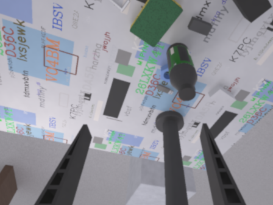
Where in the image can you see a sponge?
(156,17)

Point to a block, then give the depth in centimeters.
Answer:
(199, 26), 35.9 centimeters

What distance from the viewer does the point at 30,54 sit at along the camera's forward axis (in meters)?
0.46

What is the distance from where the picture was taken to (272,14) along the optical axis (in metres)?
0.35

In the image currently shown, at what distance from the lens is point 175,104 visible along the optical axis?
0.54m

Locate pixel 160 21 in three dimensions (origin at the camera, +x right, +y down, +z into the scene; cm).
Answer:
(4.8, -16.0, 34.9)

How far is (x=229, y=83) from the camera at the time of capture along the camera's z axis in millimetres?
470

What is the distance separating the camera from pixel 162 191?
1.34m

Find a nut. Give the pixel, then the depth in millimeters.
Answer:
[164, 76], 457 millimeters

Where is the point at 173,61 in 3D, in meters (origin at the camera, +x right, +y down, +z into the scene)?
(0.075, -0.081, 0.356)

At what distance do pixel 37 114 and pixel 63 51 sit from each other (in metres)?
0.26

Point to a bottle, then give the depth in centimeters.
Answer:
(181, 71), 32.5 centimeters

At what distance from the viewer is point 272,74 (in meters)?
0.44

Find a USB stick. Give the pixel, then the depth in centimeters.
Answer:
[164, 89], 49.1 centimeters

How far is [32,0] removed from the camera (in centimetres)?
37.4

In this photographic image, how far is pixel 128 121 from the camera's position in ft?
1.97
